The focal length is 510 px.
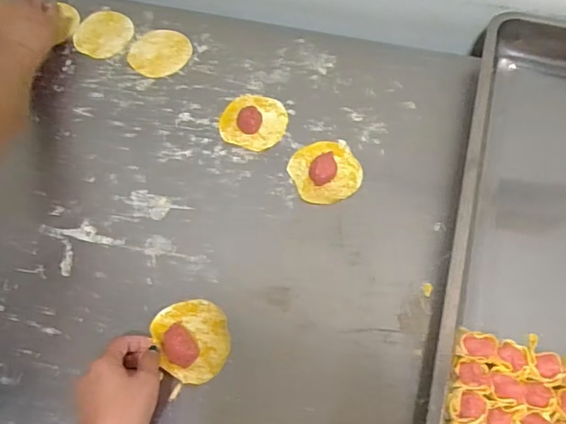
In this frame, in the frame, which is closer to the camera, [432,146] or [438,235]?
[438,235]

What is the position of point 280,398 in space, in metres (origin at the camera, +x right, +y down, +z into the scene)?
(-0.002, 0.181, 0.492)

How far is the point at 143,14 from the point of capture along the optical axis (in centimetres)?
72.1

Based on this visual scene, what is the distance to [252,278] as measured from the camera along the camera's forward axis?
1.776 ft

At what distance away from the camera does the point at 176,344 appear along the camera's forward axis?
20.05 inches

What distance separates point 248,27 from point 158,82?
0.147 metres

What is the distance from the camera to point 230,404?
49.4cm

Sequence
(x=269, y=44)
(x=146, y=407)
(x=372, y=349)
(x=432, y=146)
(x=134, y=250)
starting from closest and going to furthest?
(x=146, y=407)
(x=372, y=349)
(x=134, y=250)
(x=432, y=146)
(x=269, y=44)

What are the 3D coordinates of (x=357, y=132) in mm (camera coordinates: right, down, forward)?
(93, -100, 632)

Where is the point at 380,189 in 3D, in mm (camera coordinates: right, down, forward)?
(115, -26, 594)

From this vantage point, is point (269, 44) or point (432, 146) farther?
point (269, 44)

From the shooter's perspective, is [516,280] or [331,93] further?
[331,93]

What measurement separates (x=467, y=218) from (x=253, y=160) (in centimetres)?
25.5

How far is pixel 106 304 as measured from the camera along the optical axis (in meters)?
0.537

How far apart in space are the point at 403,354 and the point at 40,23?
59.3 cm

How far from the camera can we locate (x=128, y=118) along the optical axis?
2.120 feet

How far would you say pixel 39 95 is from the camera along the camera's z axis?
64.7 cm

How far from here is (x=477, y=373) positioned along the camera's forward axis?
0.467 m

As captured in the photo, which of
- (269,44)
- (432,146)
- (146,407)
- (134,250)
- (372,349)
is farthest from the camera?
(269,44)

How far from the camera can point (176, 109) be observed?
0.650 metres

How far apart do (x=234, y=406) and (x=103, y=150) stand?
344 millimetres

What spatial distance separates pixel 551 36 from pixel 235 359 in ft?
1.842

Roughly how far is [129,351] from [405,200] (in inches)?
13.38
